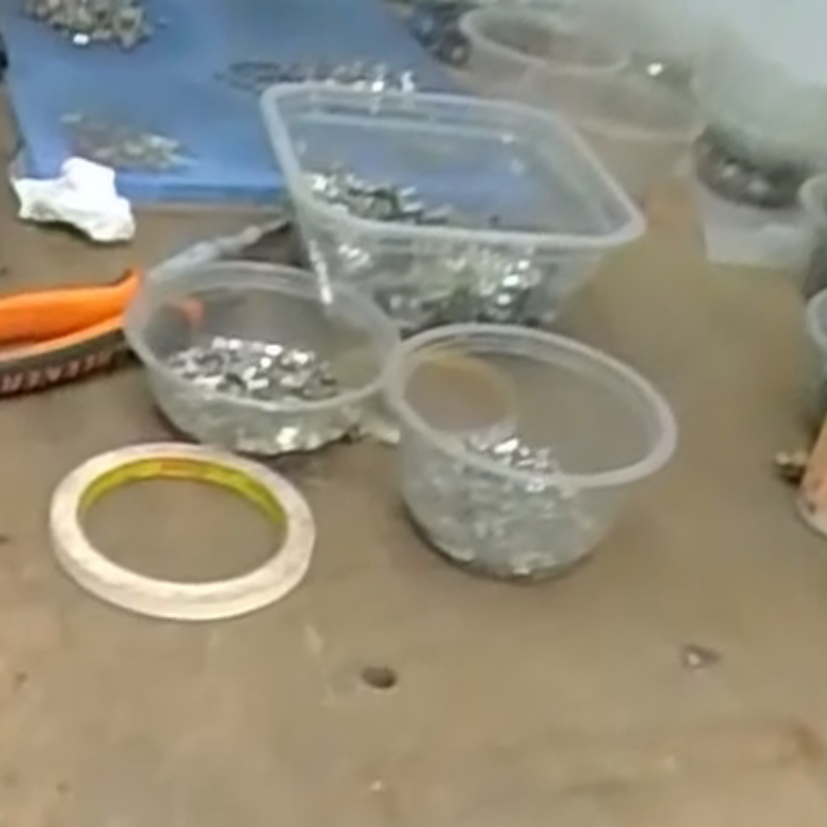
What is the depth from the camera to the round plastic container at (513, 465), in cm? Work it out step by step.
Opposite edges: (398, 451), (675, 451)
Physical size parallel to the image plane ≈ 11.7 cm
Size in pixels = 675 - 398 = 277 px
Focal length ≈ 1450 px
Depth = focal length * physical size / size in pixels = 1450 * 11.7 / 277 = 61.2 cm
